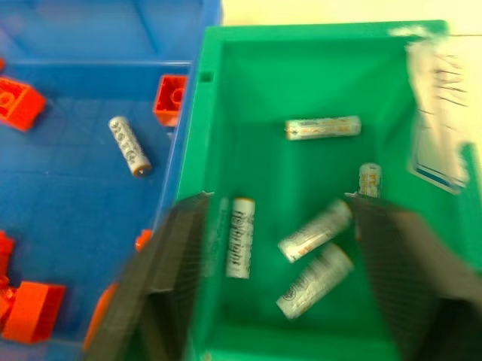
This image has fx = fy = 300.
Which half of the frame is the better place to drop a tool that must not touch the blue bin at x=76, y=210, left or right? Return JSON. -> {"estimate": "right"}
Suppose another picture is butted against this photo's right edge. Is the battery at x=138, y=162 nearer that shared border than the opposite edge? Return JSON. -> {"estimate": "no"}
